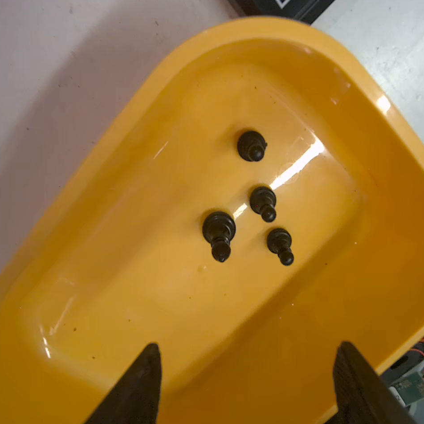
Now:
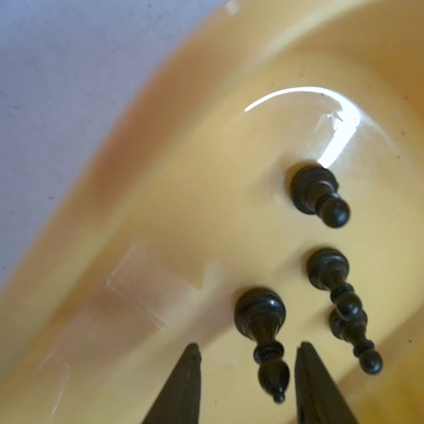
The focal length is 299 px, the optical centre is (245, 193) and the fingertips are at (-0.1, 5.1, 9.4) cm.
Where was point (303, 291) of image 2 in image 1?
[248, 215]
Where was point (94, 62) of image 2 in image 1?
[125, 63]
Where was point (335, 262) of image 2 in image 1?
[265, 192]
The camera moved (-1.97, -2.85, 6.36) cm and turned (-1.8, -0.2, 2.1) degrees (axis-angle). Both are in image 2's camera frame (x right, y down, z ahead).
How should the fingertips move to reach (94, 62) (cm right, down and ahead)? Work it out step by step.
Match in image 1: (125, 63)
Lens distortion: small
Without the rotation = (125, 63) rotated by (1.8, 0.2, -2.1) degrees = (120, 56)
Shift in x = 120 − 94 = 26 px
Pixels from centre = 120 − 245 = -125 px
Depth = (focal length × move right − pixels from centre × move ahead) / shift = (299 × (-1.97) − (-125) × 6.36) / 26 = (-589.03 − (-795)) / 26 = 205.97 / 26 = 7.9 cm
Right of the camera ≈ -4.0 cm
Down from the camera ≈ -3.3 cm
From the fingertips = (right, down, depth) − fingertips = (-4.0, -3.3, 7.9) − (-0.1, 5.1, 9.4) = (-3.9, -8.4, -1.5) cm
Between the fingers? no
